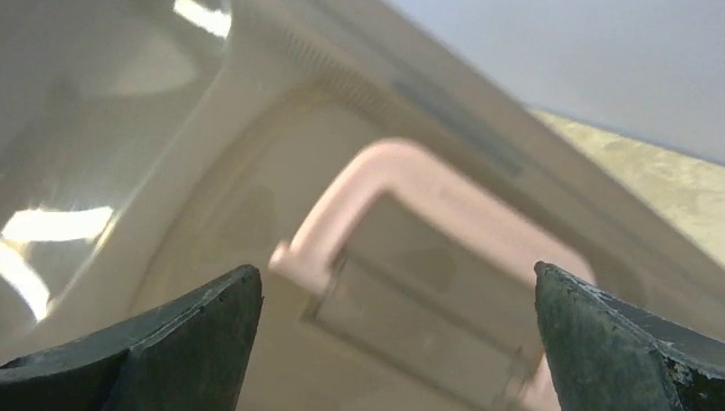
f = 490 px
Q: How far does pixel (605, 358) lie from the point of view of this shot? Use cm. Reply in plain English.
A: I'd say 9.4cm.
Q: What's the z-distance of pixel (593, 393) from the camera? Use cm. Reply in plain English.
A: Its depth is about 10.0cm.
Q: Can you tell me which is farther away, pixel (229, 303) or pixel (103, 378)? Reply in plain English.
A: Pixel (229, 303), it's more distant.
